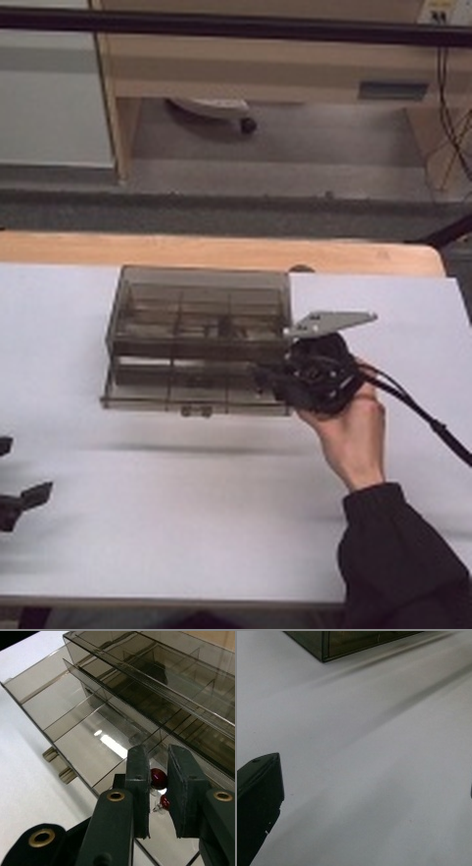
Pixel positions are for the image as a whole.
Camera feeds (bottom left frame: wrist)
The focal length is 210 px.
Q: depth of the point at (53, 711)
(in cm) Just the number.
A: 26.5
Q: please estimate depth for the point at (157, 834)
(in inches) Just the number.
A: 7.7
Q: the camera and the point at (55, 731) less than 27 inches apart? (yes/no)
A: yes
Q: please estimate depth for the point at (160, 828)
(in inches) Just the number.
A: 7.8
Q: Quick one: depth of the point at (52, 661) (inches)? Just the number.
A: 9.0
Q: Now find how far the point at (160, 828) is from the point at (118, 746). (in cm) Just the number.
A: 11.0
